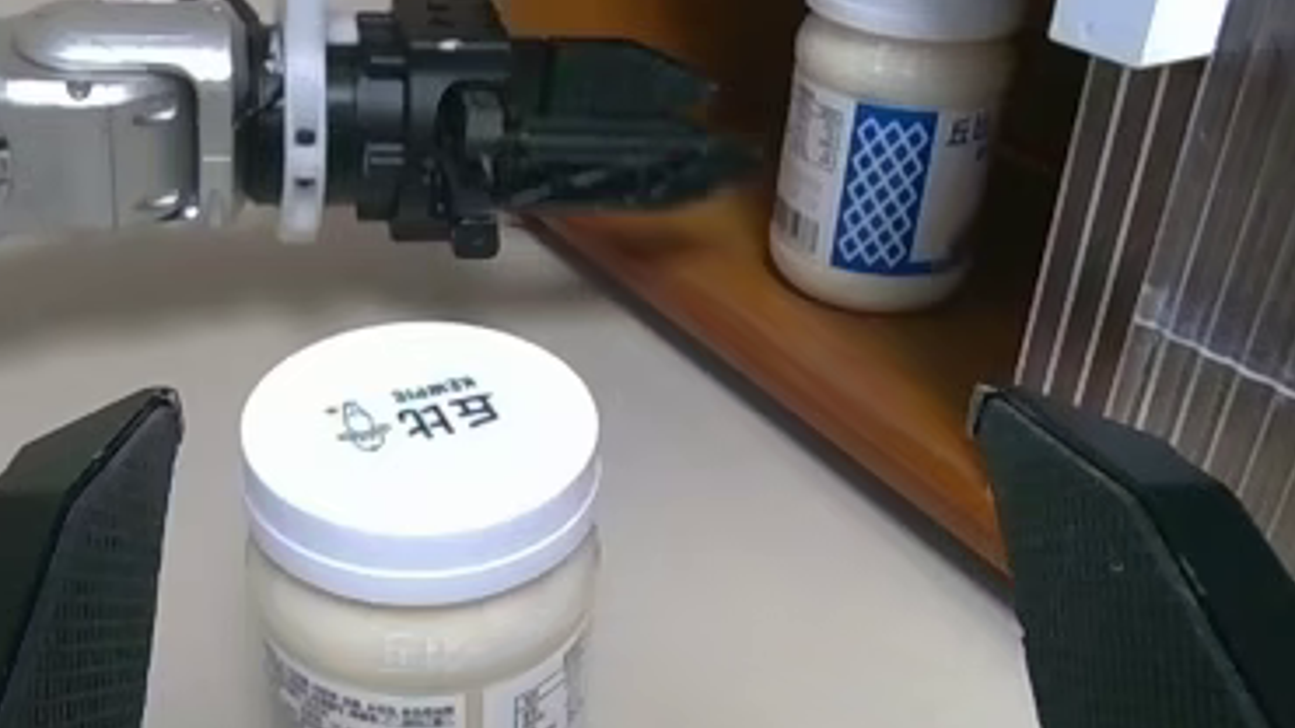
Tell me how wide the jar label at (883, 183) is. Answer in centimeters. 4.7 cm
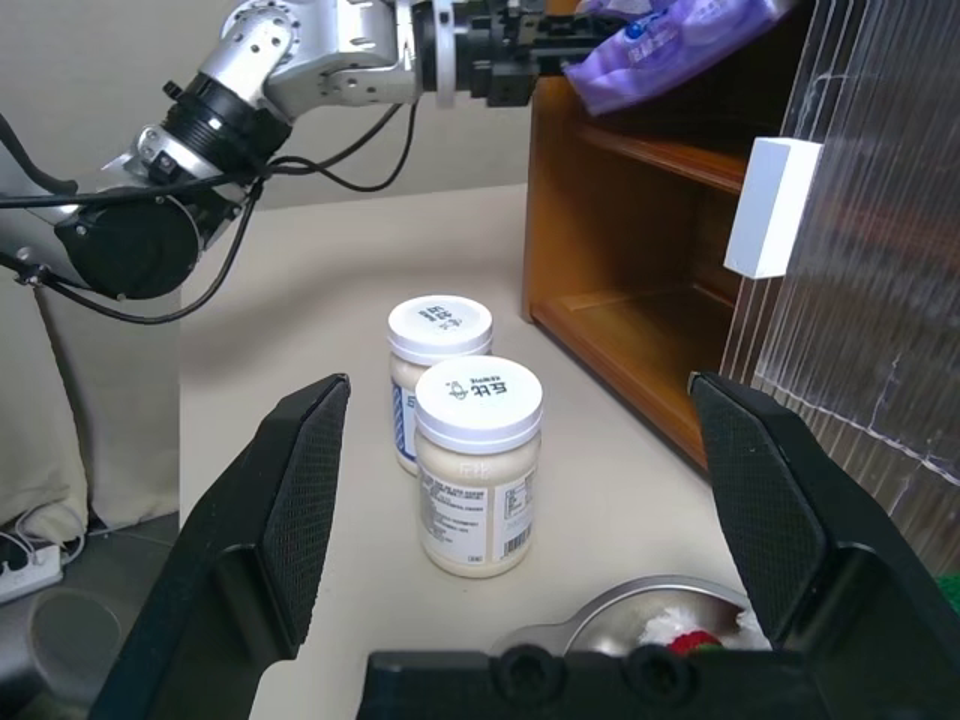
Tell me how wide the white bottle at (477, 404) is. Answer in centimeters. 4.7 cm
